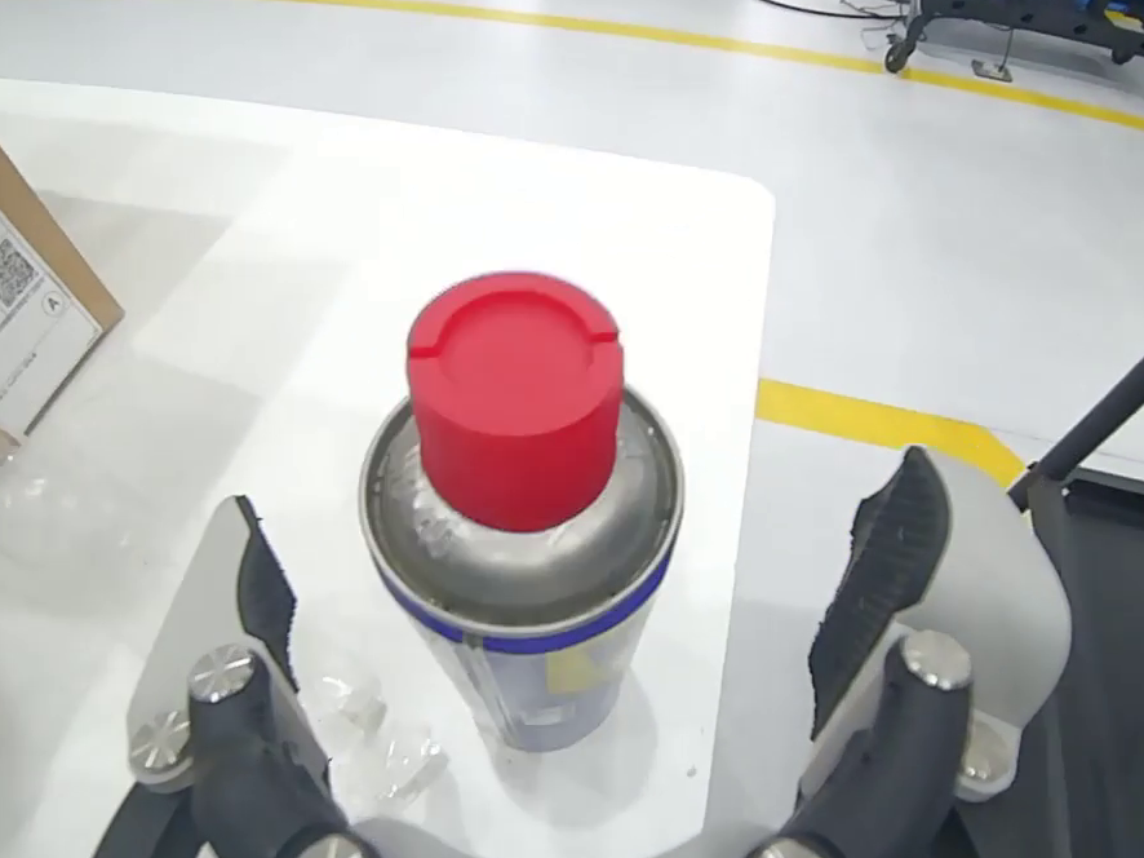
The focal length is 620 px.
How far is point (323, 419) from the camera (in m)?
0.320
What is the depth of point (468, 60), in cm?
187.1
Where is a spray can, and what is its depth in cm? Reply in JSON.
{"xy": [523, 485], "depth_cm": 9.2}
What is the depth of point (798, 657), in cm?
89.3
